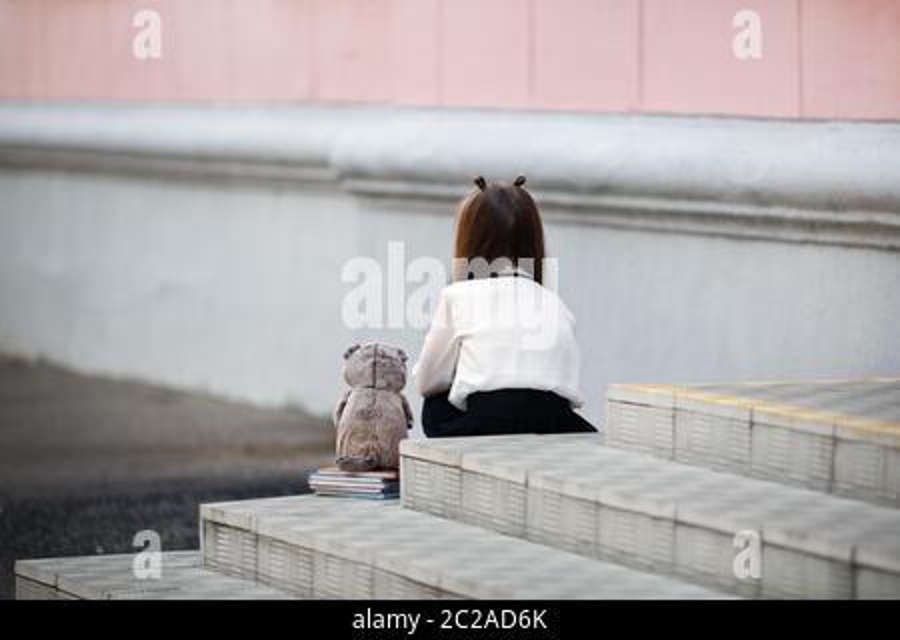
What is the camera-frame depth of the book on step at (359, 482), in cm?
1173.2
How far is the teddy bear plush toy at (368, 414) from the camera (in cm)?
1209.1
